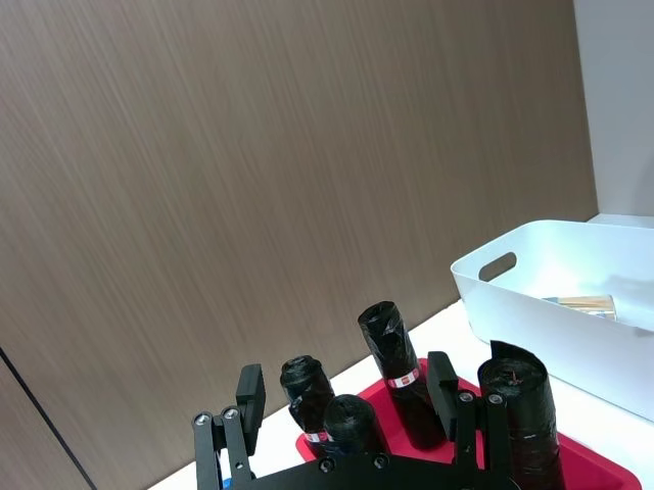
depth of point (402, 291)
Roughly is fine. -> 65 cm.
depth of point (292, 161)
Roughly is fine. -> 54 cm.
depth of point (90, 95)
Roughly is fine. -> 44 cm.
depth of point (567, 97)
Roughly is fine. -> 76 cm.
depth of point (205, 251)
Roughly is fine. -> 51 cm.
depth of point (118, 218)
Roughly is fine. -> 46 cm.
